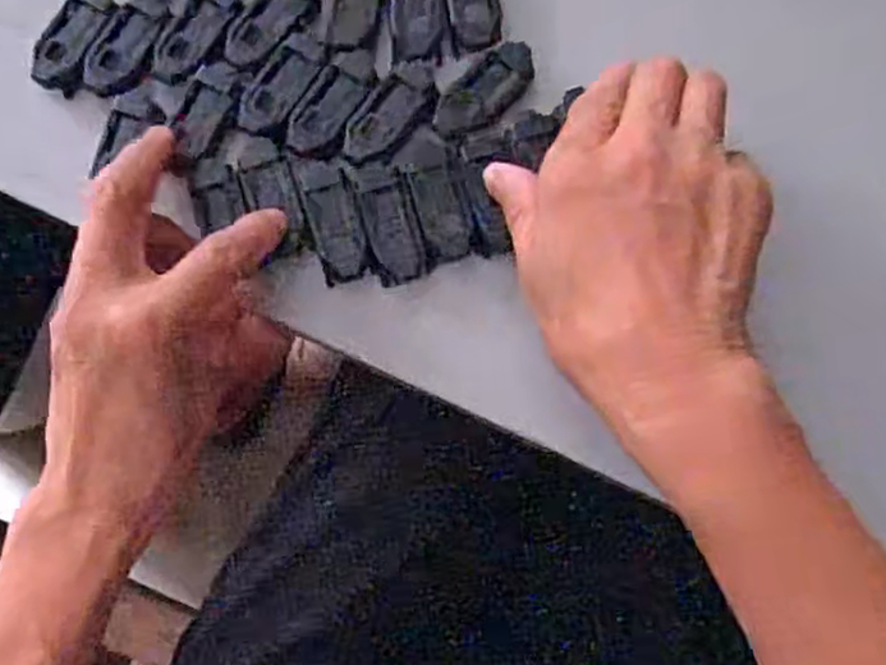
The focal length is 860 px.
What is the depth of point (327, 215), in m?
0.353
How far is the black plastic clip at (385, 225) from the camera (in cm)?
35.6
